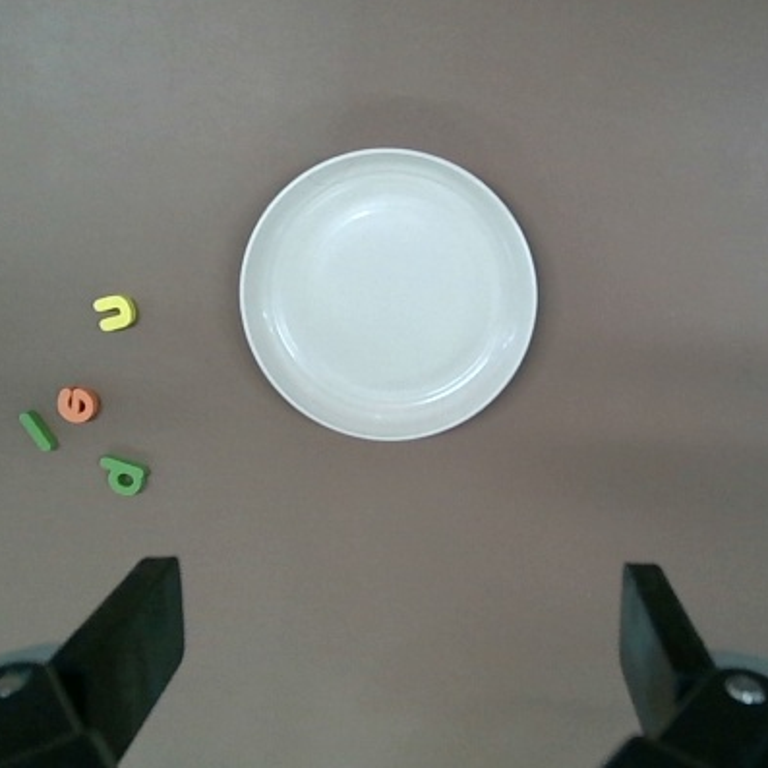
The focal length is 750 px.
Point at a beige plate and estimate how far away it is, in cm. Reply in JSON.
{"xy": [389, 296], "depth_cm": 52.2}
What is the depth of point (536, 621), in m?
0.56
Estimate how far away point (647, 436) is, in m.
0.54
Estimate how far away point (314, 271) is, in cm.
51.8
